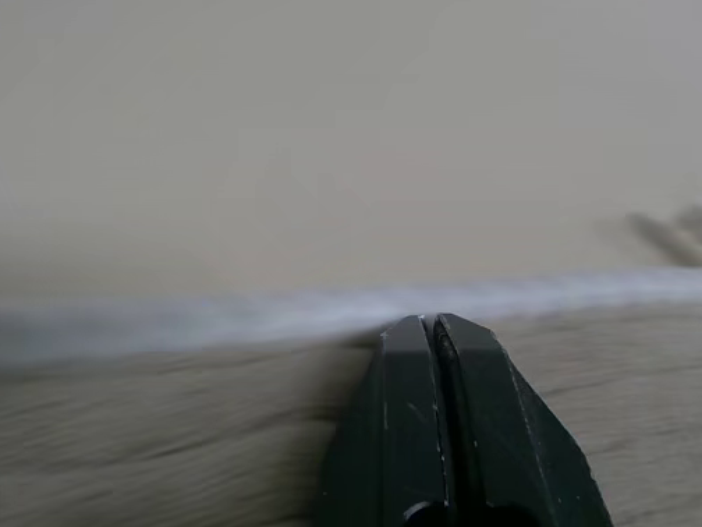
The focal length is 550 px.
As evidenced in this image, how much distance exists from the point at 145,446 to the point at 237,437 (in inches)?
0.51

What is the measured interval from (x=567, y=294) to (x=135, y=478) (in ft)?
0.29

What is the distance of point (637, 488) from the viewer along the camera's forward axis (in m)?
0.09

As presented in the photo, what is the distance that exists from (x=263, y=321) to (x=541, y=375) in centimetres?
5.3

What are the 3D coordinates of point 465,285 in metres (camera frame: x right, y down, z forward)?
(0.023, 0.004, 0.109)

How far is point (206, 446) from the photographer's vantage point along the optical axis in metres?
0.08

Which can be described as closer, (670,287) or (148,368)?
(148,368)

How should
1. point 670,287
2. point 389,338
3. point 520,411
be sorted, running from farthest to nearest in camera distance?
point 670,287 > point 389,338 > point 520,411

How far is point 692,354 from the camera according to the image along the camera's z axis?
0.11 metres

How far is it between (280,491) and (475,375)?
0.03 metres

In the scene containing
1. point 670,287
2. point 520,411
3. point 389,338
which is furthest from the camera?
point 670,287

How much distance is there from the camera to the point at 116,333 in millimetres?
86

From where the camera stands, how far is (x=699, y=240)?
0.14m

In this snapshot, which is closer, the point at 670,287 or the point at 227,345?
the point at 227,345

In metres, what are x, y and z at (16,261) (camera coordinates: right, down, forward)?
(-0.054, 0.000, 0.091)

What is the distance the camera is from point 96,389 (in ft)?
0.27

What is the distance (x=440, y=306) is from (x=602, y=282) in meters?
0.04

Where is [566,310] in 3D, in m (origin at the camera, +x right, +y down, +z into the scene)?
(0.045, 0.010, 0.112)

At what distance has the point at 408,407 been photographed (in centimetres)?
6.8

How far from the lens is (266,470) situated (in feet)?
0.26

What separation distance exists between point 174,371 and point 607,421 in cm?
7.7

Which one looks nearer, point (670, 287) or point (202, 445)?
point (202, 445)

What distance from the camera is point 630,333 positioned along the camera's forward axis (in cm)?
11.3
